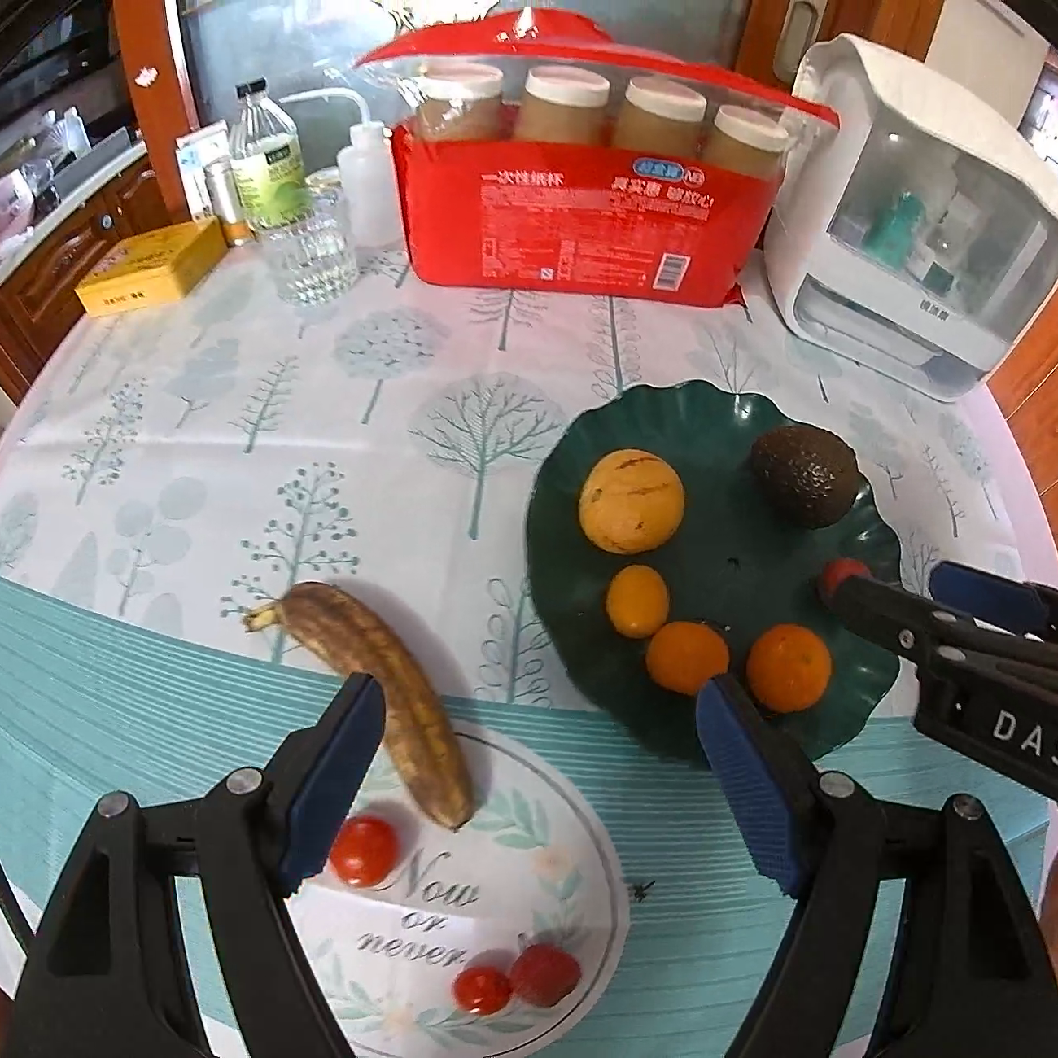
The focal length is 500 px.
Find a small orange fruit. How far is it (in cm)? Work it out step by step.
Location: (638, 601)
Opposite edges: (637, 565), (637, 639)
Apparent span = 639 - 565 = 74 px
Physical span ≈ 3.7 cm
Depth = focal length · physical span / apparent span = 500 · 3.7 / 74 = 25.0 cm
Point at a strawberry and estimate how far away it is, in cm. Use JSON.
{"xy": [544, 973], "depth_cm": 16.3}
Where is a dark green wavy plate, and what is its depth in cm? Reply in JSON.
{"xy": [734, 522], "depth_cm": 28.7}
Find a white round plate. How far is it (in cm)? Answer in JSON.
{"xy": [539, 831], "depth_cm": 21.6}
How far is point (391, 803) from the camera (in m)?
0.216
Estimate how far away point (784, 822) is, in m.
0.068
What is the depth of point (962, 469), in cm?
34.4
